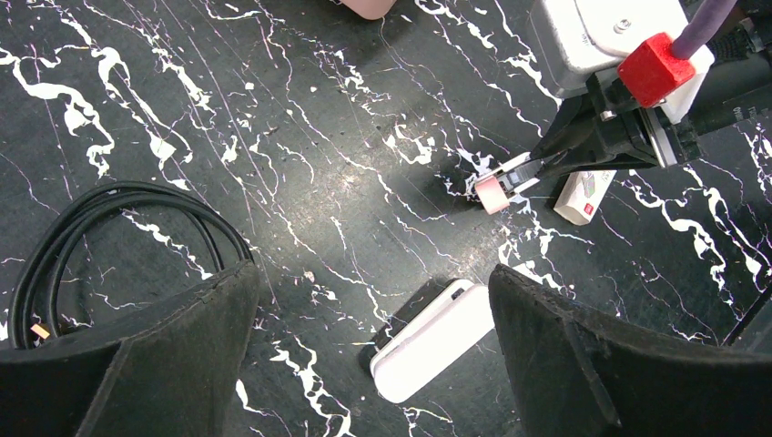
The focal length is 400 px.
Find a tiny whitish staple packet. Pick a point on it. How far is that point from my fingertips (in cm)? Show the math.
Where the fingertips would meet: at (372, 269), depth ≈ 14.9 cm
Tiny whitish staple packet: at (588, 184), depth ≈ 32.4 cm
Ahead = object depth - fingertip depth = 32.4 - 14.9 = 17.5 cm
Right of the fingertips ≈ 17.6 cm
Down from the fingertips ≈ -4.9 cm
Distance = √(ahead² + right² + down²) = √(17.5² + 17.6² + (-4.9)²) = 25.3 cm
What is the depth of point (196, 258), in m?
0.286
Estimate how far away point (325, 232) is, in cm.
30.5
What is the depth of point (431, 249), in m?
0.318
